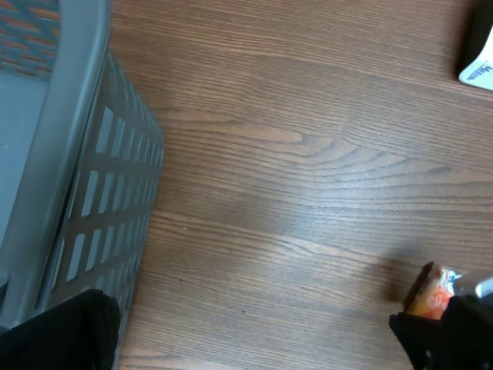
How far in front of the end effector tip, along its axis, is the grey plastic basket at pixel (50, 135)?
Answer: approx. 0.041 m
Which way should you move, and how far in each direction, so you point directly at the grey plastic basket at pixel (50, 135)?
Answer: 0.076 m left / 0.038 m up
